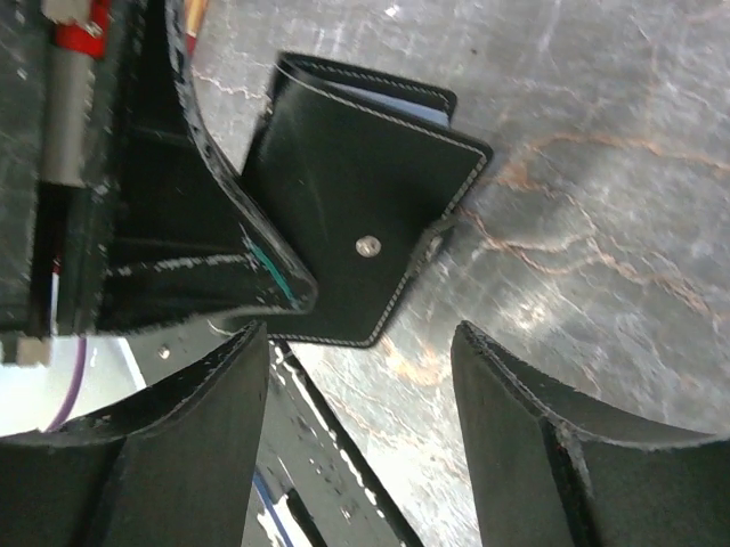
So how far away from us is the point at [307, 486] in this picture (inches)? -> 9.5
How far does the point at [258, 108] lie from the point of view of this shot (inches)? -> 11.4
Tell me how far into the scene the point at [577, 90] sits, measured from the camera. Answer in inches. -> 6.8
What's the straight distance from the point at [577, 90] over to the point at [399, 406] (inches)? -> 5.5
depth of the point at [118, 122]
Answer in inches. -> 4.3
